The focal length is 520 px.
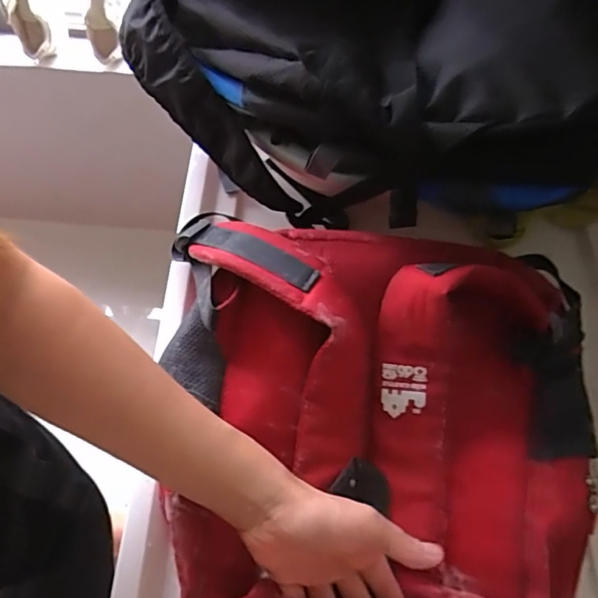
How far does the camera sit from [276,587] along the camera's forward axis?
40.7 cm

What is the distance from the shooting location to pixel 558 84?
355 millimetres

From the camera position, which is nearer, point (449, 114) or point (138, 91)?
point (449, 114)

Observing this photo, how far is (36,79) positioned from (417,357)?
1.150 metres

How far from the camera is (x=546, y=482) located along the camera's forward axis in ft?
1.454

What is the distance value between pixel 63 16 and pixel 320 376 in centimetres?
112.5

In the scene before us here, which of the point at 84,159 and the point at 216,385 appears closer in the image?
the point at 216,385

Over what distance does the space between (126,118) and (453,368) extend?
104.2 centimetres

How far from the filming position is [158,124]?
118.4 centimetres

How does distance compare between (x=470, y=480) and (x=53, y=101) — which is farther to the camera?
(x=53, y=101)

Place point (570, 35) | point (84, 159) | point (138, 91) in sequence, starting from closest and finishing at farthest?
point (570, 35) < point (138, 91) < point (84, 159)

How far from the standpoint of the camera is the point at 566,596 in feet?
1.430

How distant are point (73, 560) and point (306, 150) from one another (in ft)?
1.898

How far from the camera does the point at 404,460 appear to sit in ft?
1.462

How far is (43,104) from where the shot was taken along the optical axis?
3.880 feet

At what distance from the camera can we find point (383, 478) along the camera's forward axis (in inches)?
17.28

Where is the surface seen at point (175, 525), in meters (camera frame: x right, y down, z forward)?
(-0.094, 0.168, 0.392)

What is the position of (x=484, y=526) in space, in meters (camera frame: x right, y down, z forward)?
(0.140, 0.174, 0.435)

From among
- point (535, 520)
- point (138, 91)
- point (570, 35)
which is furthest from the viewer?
point (138, 91)

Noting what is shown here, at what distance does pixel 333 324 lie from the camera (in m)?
0.391

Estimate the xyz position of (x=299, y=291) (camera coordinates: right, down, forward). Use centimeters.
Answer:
(-0.2, -0.7, 40.7)

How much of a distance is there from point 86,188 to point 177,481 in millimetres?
1235

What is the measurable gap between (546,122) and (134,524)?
16.55 inches
